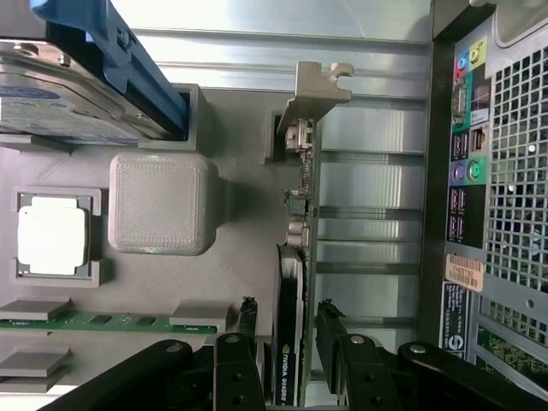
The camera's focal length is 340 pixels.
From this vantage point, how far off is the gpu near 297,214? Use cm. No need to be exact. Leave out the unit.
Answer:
17
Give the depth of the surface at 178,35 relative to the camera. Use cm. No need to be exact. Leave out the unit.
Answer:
24
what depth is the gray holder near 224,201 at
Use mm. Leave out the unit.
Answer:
230
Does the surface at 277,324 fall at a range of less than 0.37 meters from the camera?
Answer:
yes
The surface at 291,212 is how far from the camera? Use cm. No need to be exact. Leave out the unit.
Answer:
17
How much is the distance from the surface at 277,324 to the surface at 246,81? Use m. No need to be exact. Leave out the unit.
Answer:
0.17
